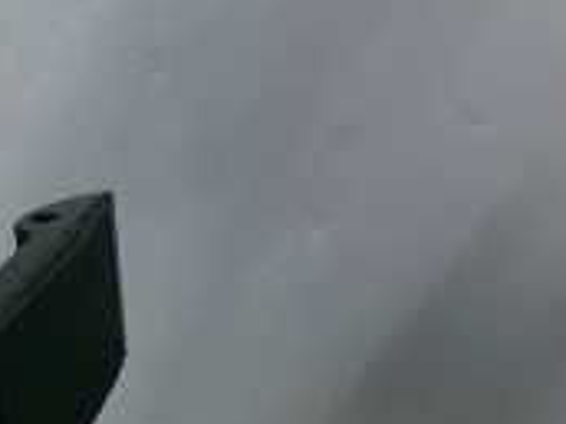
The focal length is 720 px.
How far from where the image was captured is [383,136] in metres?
0.131

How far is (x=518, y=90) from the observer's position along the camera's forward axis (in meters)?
0.124

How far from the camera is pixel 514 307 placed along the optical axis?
0.432 feet

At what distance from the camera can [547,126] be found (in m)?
0.124

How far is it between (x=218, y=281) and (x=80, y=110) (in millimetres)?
44

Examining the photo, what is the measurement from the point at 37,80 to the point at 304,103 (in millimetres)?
55

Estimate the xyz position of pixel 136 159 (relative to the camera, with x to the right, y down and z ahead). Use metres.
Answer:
(-0.029, -0.010, 0.143)

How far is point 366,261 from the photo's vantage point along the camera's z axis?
13.6 cm

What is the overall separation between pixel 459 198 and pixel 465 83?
0.068 ft

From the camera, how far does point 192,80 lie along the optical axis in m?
0.137

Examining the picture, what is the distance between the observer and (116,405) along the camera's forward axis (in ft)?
0.507

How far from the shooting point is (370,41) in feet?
0.421

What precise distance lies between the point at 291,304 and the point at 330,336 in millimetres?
10

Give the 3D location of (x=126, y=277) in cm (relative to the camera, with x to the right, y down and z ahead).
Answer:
(-3.2, 1.4, 14.9)

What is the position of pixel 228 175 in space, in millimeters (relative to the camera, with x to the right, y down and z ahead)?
(-10, -7, 139)

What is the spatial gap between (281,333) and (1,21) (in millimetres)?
84

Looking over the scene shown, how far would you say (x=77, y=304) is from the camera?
0.087m
